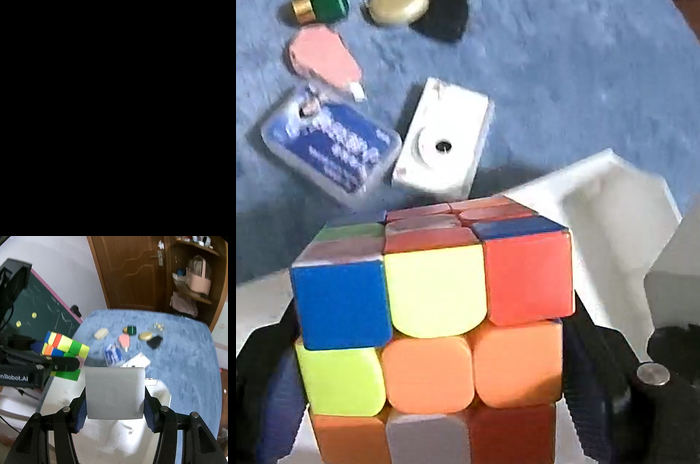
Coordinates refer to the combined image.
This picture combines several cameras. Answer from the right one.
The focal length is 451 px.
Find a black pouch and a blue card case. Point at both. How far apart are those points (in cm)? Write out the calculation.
Black pouch: at (445, 12), depth ≈ 37.1 cm
Blue card case: at (330, 148), depth ≈ 30.3 cm
Offset in the image plane ≈ 14.5 cm
Depth offset = 37.1 − 30.3 = 6.8 cm
Distance = √(offset in the image plane² + depth offset²) = √(14.5² + 6.8²) = 16.0 cm
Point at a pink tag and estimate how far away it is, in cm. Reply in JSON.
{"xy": [319, 56], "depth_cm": 34.7}
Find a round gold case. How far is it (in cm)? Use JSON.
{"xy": [398, 3], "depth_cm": 37.0}
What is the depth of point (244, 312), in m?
0.241
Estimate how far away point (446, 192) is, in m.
0.318
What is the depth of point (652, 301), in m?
0.122
